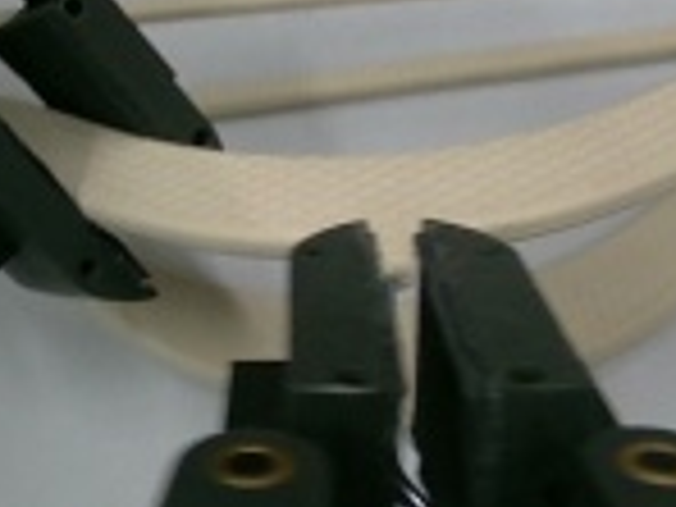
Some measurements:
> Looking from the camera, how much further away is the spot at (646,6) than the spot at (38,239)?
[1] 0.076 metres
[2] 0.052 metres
1
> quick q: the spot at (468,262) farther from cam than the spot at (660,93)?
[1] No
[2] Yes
1
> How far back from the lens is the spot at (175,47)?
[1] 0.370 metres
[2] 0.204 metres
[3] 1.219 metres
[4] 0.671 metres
2
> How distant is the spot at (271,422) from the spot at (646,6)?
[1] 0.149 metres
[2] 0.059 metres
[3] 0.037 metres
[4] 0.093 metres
1
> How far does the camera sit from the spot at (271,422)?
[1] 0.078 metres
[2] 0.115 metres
1
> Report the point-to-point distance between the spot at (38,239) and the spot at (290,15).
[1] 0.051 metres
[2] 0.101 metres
2
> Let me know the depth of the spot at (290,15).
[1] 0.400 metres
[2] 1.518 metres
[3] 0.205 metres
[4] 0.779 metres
3
